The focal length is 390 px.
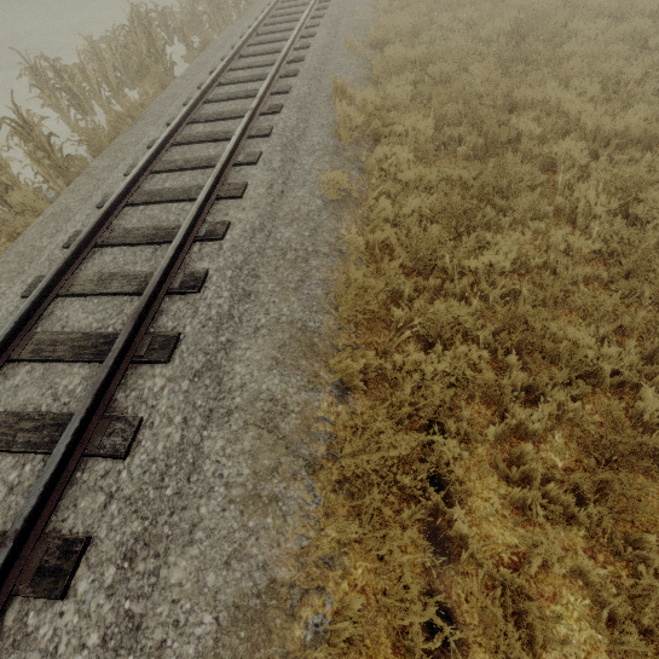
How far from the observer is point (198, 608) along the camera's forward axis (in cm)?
276

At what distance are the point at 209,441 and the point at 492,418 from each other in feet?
8.93

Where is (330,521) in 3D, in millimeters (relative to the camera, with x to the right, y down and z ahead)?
(11, 1521, 3102)

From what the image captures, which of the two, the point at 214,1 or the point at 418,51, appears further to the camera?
the point at 214,1

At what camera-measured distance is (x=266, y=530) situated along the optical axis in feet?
9.91

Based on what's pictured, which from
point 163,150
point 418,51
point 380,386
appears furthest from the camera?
point 418,51

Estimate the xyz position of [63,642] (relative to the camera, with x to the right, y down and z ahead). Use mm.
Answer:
(-1761, 2072, 2629)

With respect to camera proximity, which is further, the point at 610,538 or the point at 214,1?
the point at 214,1

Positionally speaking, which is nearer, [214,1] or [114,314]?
[114,314]

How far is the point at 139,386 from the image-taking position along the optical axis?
388 centimetres

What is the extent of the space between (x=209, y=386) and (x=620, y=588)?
148 inches

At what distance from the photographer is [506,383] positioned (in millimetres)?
3758

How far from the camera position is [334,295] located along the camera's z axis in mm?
4601

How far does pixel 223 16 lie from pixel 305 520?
18182 millimetres

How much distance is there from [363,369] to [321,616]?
198cm

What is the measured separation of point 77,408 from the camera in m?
3.54

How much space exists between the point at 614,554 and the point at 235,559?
2.89 m

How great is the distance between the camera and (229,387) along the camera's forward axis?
389 cm

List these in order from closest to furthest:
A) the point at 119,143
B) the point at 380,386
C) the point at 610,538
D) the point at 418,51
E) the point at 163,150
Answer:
the point at 610,538
the point at 380,386
the point at 163,150
the point at 119,143
the point at 418,51

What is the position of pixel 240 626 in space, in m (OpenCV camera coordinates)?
(-0.60, 2.00, 2.66)

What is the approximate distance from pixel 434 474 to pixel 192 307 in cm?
313

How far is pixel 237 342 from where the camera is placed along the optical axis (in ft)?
13.9

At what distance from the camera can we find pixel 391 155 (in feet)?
21.7
